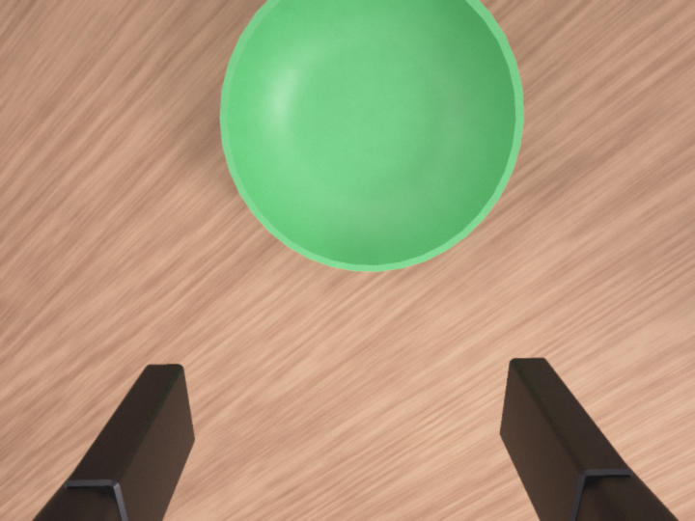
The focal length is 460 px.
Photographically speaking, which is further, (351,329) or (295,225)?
(351,329)

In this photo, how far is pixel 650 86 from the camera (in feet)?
0.637

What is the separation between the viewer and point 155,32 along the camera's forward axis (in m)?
0.198

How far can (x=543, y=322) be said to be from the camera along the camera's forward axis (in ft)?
0.773

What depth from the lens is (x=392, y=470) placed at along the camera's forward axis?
0.906ft

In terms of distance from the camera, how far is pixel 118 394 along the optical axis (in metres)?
0.269

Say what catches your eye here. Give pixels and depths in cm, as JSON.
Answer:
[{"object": "bowl", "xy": [372, 125], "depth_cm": 20.3}]

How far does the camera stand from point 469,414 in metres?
0.259

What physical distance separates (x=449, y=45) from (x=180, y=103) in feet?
0.396

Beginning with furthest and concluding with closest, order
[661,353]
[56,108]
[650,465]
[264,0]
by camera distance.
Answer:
[650,465]
[661,353]
[56,108]
[264,0]

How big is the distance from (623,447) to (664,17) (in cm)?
22.0

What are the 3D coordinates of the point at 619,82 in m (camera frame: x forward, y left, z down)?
(0.194, -0.116, -0.076)

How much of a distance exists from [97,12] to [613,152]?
9.24 inches

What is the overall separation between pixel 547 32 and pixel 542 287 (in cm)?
11.6

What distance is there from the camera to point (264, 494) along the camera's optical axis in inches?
11.40

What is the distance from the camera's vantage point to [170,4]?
0.637 ft

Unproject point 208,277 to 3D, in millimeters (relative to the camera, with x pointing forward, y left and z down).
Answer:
(238, 73, 9)

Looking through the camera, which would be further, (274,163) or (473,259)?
(473,259)
